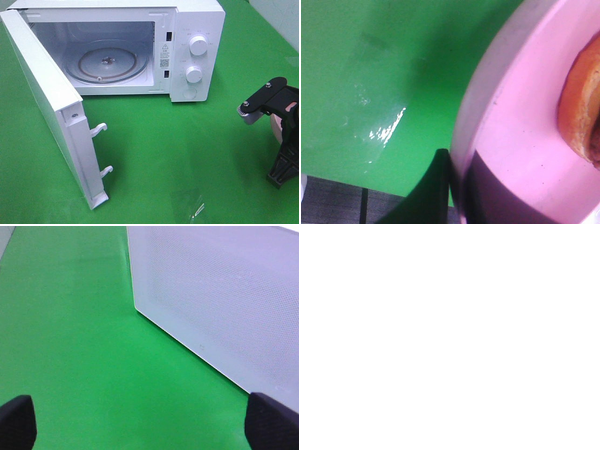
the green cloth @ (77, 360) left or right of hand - Left.
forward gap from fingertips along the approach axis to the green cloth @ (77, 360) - 34 cm.
